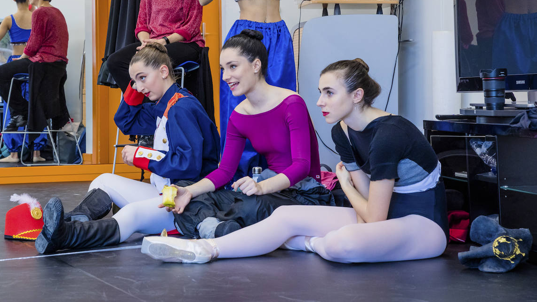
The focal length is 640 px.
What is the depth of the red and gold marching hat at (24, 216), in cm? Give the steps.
Opposite edges: (23, 193), (24, 240)
Real size ≈ 18.8 cm
Size in pixels = √((24 - 23)² + (240 - 193)²) = 47 px
Distance from the camera = focal length × real size / size in pixels = 640 × 18.8 / 47 = 256.0 cm
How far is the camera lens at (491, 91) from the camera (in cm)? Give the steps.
Opposite edges: (493, 69), (494, 110)
Real size ≈ 16.3 cm
Size in pixels = √((494 - 493)² + (110 - 69)²) = 41 px
Distance from the camera = focal length × real size / size in pixels = 640 × 16.3 / 41 = 254.4 cm
